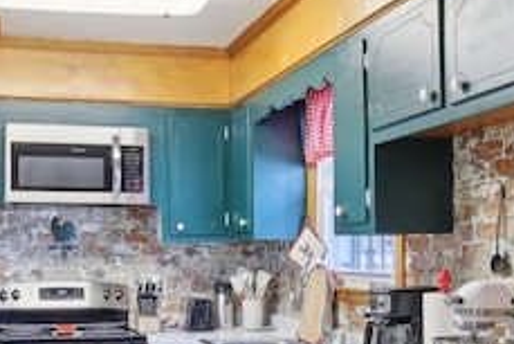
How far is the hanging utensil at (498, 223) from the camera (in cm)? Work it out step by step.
Edge pixels: (504, 183), (496, 276)
Real size ≈ 30.5 cm
Apparent size = √((504 - 496)² + (276 - 183)²) = 93 px
Focal length ≈ 800 px
Distance = focal length × real size / apparent size = 800 × 30.5 / 93 = 262.4 cm
